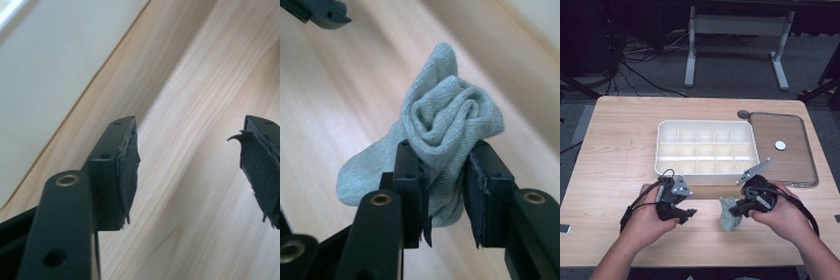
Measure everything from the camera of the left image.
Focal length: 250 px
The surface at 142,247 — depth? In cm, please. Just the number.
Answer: 13.4
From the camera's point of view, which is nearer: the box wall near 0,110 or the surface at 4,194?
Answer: box wall near 0,110
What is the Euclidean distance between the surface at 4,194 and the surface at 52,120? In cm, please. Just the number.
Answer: 4.5
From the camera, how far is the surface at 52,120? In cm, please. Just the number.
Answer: 14.7
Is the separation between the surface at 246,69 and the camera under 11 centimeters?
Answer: no
